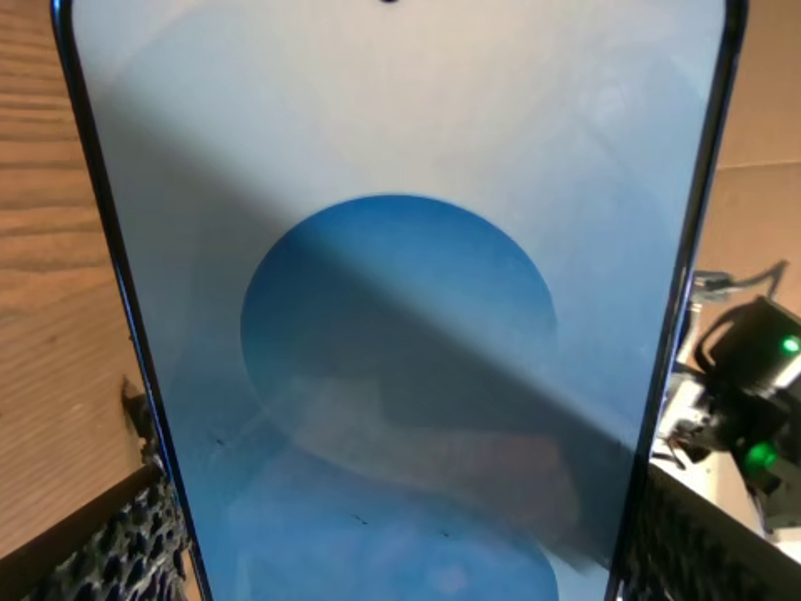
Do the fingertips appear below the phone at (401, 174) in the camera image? yes
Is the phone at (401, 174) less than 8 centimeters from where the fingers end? yes
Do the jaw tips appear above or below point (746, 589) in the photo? above
